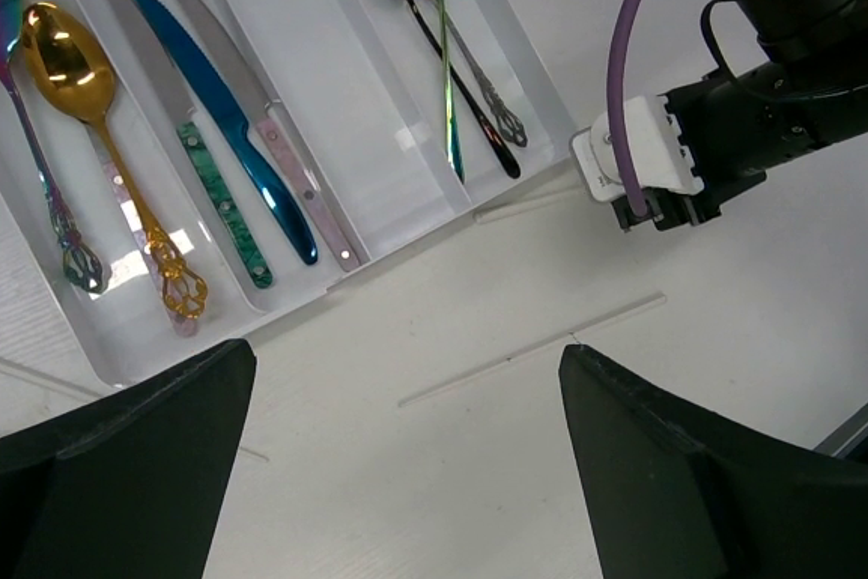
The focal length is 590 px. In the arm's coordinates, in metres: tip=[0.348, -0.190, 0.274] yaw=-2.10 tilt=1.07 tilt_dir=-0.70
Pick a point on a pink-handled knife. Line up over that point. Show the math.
Pink-handled knife: pixel (342, 241)
Where the gripper would land: (304, 371)
Gap right in the picture ~ 0.020 m
Gap up in the picture ~ 0.087 m
Picture right, in the arm's axes = (cos(yaw), sin(yaw)) = (cos(-2.10), sin(-2.10)) = (-0.505, -0.863)
Picture up, in the arm's axes = (-sin(yaw), cos(yaw)) = (0.863, -0.505)
Move = gap right * picture right + gap up * picture up = 0.020 * (-0.505, -0.863) + 0.087 * (0.863, -0.505) = (0.065, -0.061) m
Target = tip + move = (0.348, -0.190) + (0.065, -0.061) = (0.413, -0.251) m
Distance to move = sqrt(0.065**2 + (-0.061)**2) = 0.089 m
Lined up already (within 0.02 m)? 0.089 >= 0.02, so no
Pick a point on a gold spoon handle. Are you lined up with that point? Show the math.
Gold spoon handle: pixel (182, 289)
Where the gripper would land: (304, 371)
Gap right in the picture ~ -0.076 m
Gap up in the picture ~ 0.047 m
Picture right, in the arm's axes = (cos(yaw), sin(yaw)) = (cos(-2.10), sin(-2.10)) = (-0.505, -0.863)
Picture up, in the arm's axes = (-sin(yaw), cos(yaw)) = (0.863, -0.505)
Move = gap right * picture right + gap up * picture up = -0.076 * (-0.505, -0.863) + 0.047 * (0.863, -0.505) = (0.079, 0.042) m
Target = tip + move = (0.348, -0.190) + (0.079, 0.042) = (0.427, -0.148) m
Distance to move = sqrt(0.079**2 + 0.042**2) = 0.089 m
Lined up (within 0.02 m)? 0.089 >= 0.02, so no
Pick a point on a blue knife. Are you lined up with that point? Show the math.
Blue knife: pixel (179, 44)
Where the gripper would land: (304, 371)
Gap right in the picture ~ -0.091 m
Gap up in the picture ~ 0.209 m
Picture right, in the arm's axes = (cos(yaw), sin(yaw)) = (cos(-2.10), sin(-2.10)) = (-0.505, -0.863)
Picture up, in the arm's axes = (-sin(yaw), cos(yaw)) = (0.863, -0.505)
Move = gap right * picture right + gap up * picture up = -0.091 * (-0.505, -0.863) + 0.209 * (0.863, -0.505) = (0.226, -0.027) m
Target = tip + move = (0.348, -0.190) + (0.226, -0.027) = (0.574, -0.217) m
Distance to move = sqrt(0.226**2 + (-0.027)**2) = 0.228 m
Lined up (within 0.02 m)? 0.228 >= 0.02, so no
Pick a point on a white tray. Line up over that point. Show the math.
White tray: pixel (346, 56)
Where the gripper would land: (304, 371)
Gap right in the picture ~ 0.018 m
Gap up in the picture ~ 0.221 m
Picture right, in the arm's axes = (cos(yaw), sin(yaw)) = (cos(-2.10), sin(-2.10)) = (-0.505, -0.863)
Picture up, in the arm's axes = (-sin(yaw), cos(yaw)) = (0.863, -0.505)
Move = gap right * picture right + gap up * picture up = 0.018 * (-0.505, -0.863) + 0.221 * (0.863, -0.505) = (0.182, -0.127) m
Target = tip + move = (0.348, -0.190) + (0.182, -0.127) = (0.530, -0.317) m
Distance to move = sqrt(0.182**2 + (-0.127)**2) = 0.222 m
Lined up already (within 0.02 m)? 0.222 >= 0.02, so no
